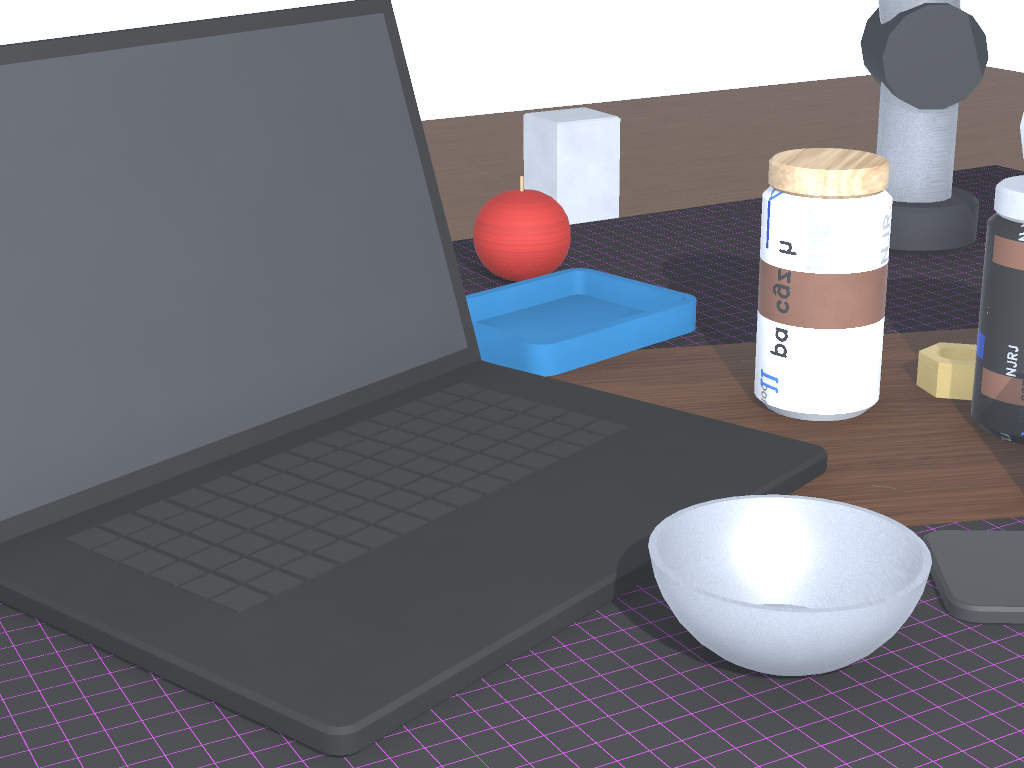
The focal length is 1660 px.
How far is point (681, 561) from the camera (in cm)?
66.6
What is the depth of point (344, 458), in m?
0.81
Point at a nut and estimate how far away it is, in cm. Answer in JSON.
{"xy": [947, 370], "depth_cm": 91.4}
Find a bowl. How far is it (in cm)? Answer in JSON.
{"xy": [788, 573], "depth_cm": 68.1}
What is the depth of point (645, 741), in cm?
58.5
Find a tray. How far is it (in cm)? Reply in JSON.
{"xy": [572, 312], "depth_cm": 107.2}
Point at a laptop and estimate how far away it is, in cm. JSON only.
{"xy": [293, 387], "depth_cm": 84.7}
